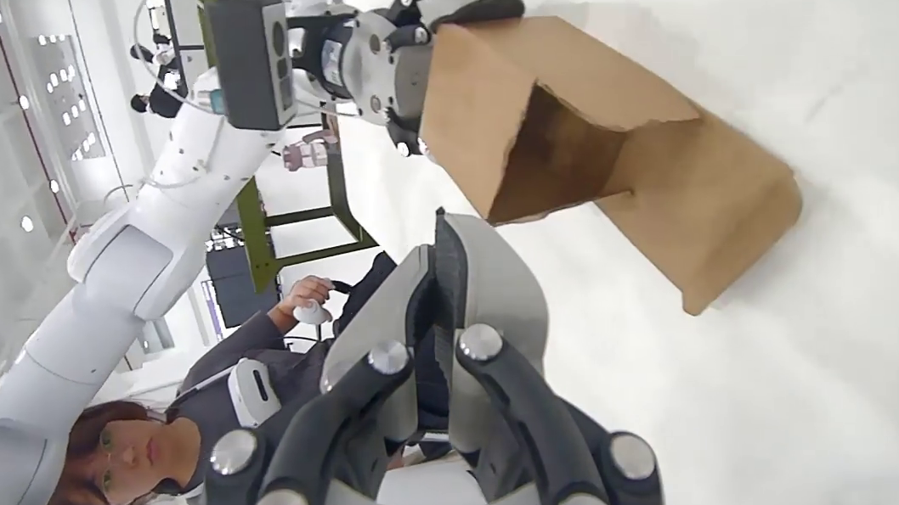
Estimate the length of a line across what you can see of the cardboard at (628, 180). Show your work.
Physical size ≈ 19.1 cm
Edge pixels: (431, 65), (759, 257)
Size in pixels = √((759 - 431)² + (257 - 65)²) = 380 px
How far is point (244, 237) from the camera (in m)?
1.031
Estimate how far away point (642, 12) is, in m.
0.199
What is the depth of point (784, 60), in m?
0.152
